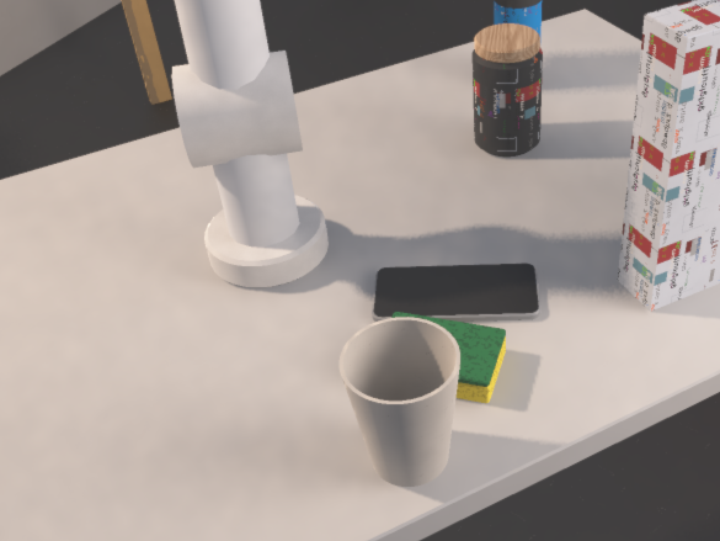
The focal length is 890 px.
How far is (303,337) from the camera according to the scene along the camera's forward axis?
84.2 cm

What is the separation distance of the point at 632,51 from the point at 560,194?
1.200 ft

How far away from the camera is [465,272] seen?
876 millimetres

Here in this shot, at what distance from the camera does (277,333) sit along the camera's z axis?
85.0cm

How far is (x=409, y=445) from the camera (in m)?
0.654

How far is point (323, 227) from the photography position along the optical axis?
0.918m

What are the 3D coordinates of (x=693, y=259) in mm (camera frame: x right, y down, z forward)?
(306, -10, 797)

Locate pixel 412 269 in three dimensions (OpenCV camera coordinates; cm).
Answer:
(5.3, -0.1, 88.9)

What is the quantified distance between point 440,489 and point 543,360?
0.540 ft

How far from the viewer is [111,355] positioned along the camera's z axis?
0.851 metres

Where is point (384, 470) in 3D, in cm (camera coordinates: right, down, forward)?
(1.9, 15.4, 69.0)

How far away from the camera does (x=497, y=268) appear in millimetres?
876

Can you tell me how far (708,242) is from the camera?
2.597ft

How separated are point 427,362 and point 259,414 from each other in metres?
0.167

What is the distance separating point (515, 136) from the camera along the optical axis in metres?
1.019

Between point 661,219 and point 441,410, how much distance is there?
271 mm
